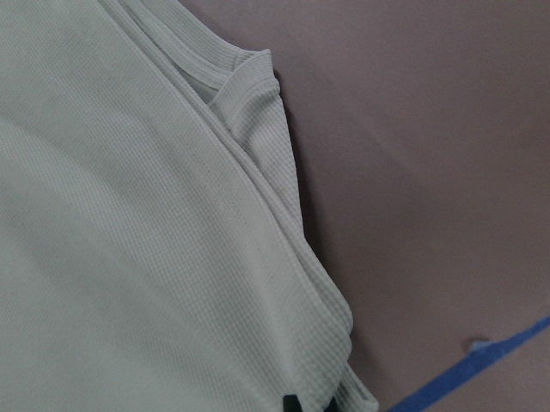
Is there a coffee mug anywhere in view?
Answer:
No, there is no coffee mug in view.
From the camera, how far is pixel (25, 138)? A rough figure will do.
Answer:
In this image, the depth of pixel (25, 138) is roughly 9 inches.
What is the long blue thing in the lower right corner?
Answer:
A strip or line of blue, possibly tape
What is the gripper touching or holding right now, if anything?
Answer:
Its dark tips at the bottom edge appear to be touching the grey-green fabric.
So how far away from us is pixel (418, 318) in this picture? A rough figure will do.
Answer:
The distance between the lens and pixel (418, 318) is 8 inches.
